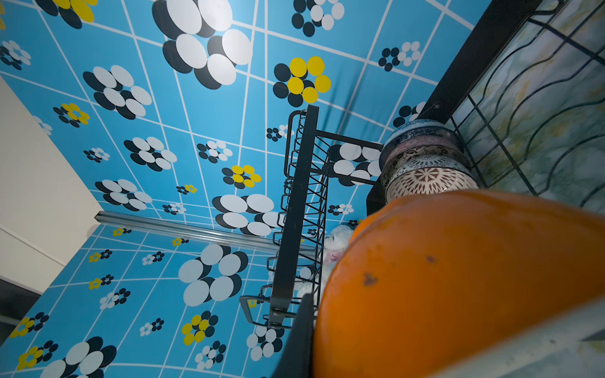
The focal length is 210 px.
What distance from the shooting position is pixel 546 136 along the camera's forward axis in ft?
0.702

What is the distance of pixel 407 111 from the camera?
44.6cm

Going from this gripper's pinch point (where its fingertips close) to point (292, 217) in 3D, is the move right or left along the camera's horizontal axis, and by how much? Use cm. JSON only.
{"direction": "left", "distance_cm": 2.2}

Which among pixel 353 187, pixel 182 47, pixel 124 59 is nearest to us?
pixel 182 47

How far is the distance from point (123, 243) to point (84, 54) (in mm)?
619

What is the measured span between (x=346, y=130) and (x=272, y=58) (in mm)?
209

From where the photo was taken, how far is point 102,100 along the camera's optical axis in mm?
493

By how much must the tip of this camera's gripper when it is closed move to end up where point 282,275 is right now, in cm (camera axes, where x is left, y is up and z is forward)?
(2.7, -2.0, 8.2)

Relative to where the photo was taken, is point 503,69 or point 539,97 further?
point 503,69

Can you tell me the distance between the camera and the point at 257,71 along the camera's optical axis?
1.360 feet

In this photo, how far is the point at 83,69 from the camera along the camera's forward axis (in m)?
0.445

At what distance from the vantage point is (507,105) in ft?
0.836

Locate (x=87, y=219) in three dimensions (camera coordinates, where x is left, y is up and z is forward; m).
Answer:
(0.829, -0.116, 0.771)

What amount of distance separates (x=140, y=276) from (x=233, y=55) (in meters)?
0.764

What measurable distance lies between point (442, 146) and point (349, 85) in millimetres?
228

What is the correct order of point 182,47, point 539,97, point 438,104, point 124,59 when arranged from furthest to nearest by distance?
1. point 124,59
2. point 182,47
3. point 438,104
4. point 539,97

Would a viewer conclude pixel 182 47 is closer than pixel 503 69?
No

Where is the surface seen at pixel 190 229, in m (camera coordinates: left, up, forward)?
(0.492, -0.165, 0.840)

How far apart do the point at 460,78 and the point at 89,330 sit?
1.070m

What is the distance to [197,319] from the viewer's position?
27.33 inches

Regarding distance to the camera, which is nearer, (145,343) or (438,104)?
(438,104)

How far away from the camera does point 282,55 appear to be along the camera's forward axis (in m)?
0.391

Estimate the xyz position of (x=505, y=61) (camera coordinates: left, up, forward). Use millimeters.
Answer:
(-241, 146, 266)

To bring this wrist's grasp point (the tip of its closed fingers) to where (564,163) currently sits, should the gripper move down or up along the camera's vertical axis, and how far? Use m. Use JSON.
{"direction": "up", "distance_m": 0.070}

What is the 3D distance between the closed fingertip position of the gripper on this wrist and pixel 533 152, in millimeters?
275

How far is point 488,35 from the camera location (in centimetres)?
25.9

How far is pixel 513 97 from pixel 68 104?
87.2cm
